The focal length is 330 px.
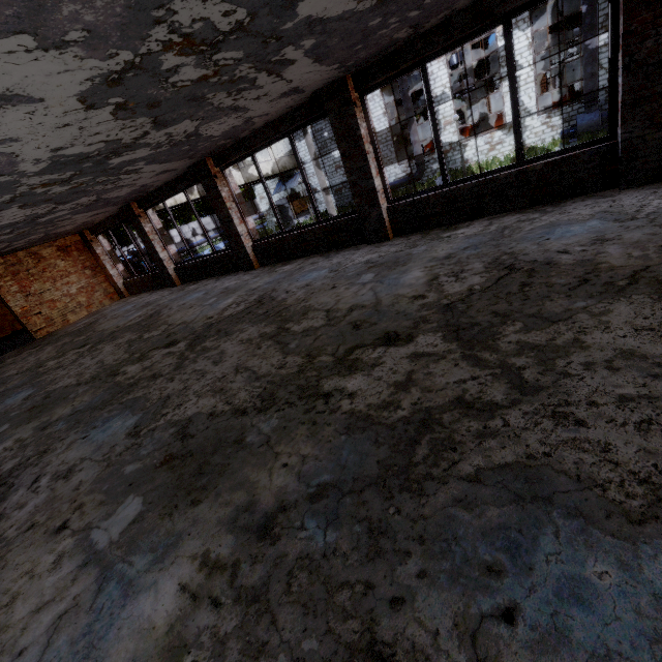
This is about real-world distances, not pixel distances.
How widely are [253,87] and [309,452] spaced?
5293mm

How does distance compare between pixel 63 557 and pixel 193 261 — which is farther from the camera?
pixel 193 261

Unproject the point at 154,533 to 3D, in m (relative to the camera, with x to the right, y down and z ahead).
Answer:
(-1.21, 1.39, 2.27)

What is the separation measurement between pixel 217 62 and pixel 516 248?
4.33 meters

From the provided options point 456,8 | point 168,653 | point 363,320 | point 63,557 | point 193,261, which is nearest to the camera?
point 168,653

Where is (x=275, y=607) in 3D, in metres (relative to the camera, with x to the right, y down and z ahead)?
(-0.27, 1.34, 1.60)

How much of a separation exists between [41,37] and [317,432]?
11.4 feet

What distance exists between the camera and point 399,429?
2340mm

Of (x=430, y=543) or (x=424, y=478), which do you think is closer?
(x=430, y=543)

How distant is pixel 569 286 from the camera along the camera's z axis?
10.6 feet

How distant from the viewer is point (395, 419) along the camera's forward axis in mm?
2443

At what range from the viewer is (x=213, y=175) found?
9016mm

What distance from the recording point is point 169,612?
5.76ft

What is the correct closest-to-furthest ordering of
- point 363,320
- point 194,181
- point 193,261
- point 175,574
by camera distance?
1. point 175,574
2. point 363,320
3. point 194,181
4. point 193,261

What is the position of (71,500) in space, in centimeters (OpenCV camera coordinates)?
(-230, 150, 294)

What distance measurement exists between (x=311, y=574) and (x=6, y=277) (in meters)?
16.8

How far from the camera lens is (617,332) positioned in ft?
8.04

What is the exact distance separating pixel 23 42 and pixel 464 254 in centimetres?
503

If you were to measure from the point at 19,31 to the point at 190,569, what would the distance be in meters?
3.63

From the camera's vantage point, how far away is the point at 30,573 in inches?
92.0

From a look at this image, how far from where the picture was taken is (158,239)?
1226 cm

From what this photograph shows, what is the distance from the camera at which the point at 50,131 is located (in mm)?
3830

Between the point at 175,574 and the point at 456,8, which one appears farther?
the point at 456,8
